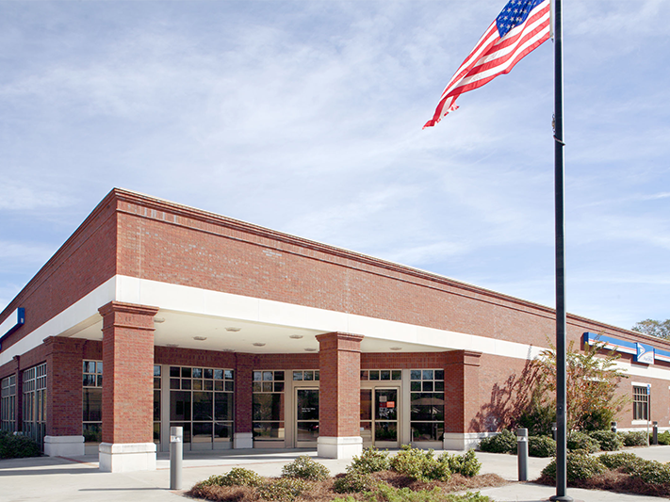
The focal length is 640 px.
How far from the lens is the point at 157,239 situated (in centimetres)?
1671

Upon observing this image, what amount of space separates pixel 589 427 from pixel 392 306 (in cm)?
1346

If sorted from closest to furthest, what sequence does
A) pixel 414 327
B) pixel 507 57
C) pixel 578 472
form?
1. pixel 507 57
2. pixel 578 472
3. pixel 414 327

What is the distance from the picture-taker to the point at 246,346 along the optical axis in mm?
24215

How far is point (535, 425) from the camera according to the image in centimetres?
2809

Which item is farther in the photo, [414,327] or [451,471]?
[414,327]

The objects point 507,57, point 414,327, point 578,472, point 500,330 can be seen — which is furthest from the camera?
point 500,330

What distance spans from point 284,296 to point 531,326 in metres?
15.5

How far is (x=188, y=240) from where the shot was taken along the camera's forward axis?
17251 millimetres

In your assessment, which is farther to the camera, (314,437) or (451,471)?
(314,437)

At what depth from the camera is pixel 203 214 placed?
57.7 feet

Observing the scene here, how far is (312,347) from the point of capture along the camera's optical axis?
2459 cm

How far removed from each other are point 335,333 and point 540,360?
1382cm

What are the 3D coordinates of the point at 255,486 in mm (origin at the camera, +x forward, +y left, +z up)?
(12340, 1515, -4511)

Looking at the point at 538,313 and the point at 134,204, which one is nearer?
the point at 134,204

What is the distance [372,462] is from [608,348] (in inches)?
1033

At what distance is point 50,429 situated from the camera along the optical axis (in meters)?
21.1

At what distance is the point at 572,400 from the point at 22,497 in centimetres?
2348

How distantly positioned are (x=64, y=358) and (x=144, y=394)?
22.9 ft

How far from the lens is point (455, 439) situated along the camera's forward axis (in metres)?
24.8

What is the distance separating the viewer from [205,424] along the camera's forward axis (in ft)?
82.6

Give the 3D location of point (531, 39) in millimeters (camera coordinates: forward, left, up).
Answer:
(12376, -3794, 4083)

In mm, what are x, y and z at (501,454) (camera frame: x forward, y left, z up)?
(24012, -6233, -7608)
